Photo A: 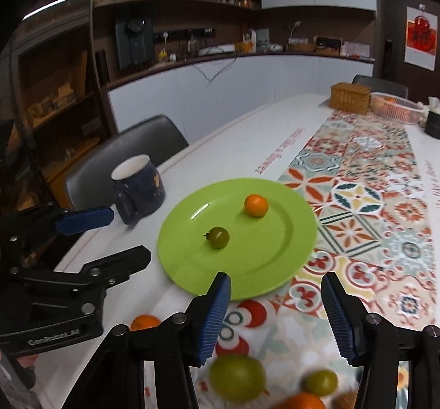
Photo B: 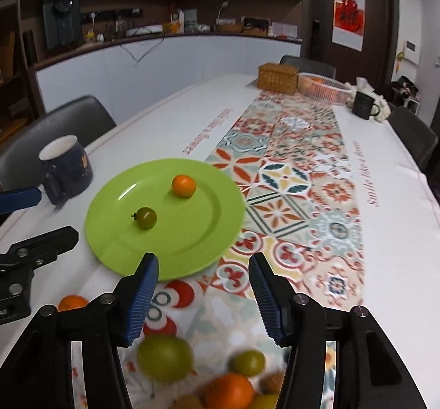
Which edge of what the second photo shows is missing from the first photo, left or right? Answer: right
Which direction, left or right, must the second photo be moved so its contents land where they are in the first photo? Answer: right
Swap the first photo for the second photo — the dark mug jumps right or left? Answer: left
